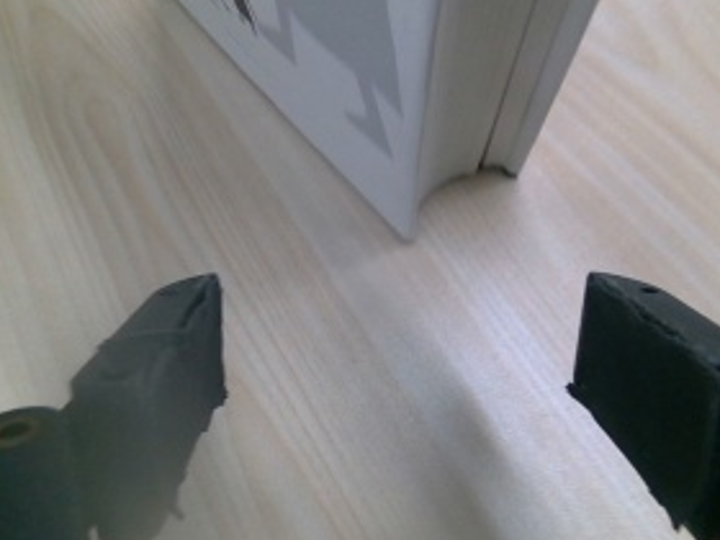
Q: What is the distance between the camera and the point at [379, 88]? Answer in cm. A rough figure will do. Digits only.
A: 13
Q: Please give distance of the point at [106, 19] from the point at [451, 415]. Answer in cm. A rough figure will do. Digits only.
A: 18
Q: Given 20 cm, is the point at [186, 348] nearer the camera than that?
A: Yes
Q: checking depth order, the point at [451, 415] or the point at [106, 19] nearer the camera?
A: point at [451, 415]
